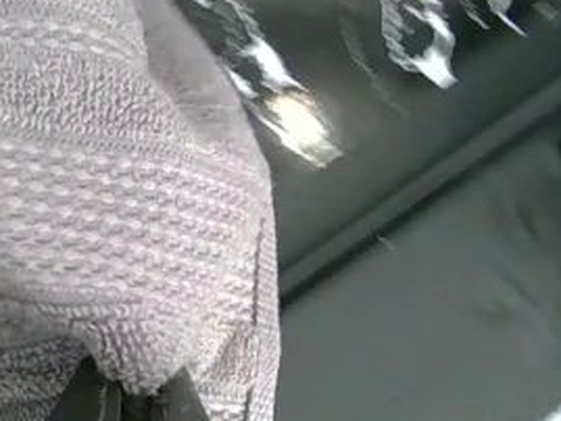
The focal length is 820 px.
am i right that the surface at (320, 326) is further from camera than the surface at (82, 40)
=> Yes.
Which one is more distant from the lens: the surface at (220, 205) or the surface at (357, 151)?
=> The surface at (357, 151).
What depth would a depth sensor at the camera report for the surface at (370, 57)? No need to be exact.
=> 30 cm.
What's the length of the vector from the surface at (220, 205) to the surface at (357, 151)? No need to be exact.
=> 16 cm.
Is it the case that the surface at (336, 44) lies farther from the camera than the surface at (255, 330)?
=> Yes.
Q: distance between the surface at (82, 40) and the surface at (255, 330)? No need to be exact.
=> 7 cm.
